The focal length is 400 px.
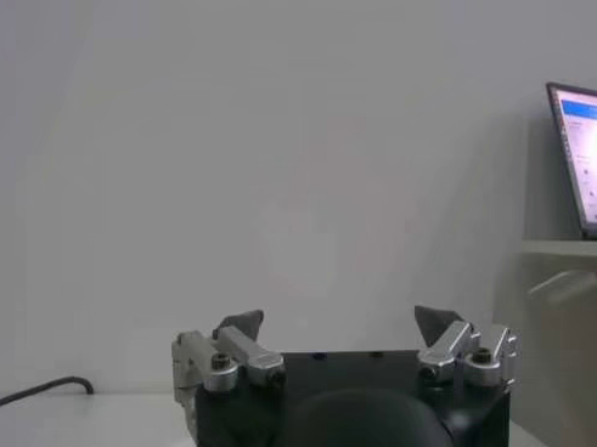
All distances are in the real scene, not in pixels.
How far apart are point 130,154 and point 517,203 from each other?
558mm

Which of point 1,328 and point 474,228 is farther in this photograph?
point 474,228

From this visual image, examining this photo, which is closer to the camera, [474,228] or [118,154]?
[118,154]

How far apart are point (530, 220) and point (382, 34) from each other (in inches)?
14.25

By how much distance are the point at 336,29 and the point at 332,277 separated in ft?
1.150

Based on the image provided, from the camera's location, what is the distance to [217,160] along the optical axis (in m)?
0.542

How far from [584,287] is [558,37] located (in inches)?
16.28

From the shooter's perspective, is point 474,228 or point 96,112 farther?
point 474,228

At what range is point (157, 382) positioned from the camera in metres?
0.520

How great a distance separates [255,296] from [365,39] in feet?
1.298

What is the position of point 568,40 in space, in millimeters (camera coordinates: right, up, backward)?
(443, 301, -626)

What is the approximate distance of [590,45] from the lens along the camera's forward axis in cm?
63.1

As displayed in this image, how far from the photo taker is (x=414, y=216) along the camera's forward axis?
0.575 m

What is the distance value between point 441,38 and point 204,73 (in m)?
0.353

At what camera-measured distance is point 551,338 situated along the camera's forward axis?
23.39 inches

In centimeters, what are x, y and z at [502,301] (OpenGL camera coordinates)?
(31.1, -11.9, -58.7)

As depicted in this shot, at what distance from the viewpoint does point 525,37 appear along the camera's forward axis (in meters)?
0.615

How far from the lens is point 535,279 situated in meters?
0.594

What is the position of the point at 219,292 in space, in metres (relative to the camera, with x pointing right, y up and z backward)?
(-0.102, -0.090, -0.535)

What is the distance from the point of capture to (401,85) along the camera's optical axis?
0.582 meters

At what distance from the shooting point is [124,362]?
51.7cm
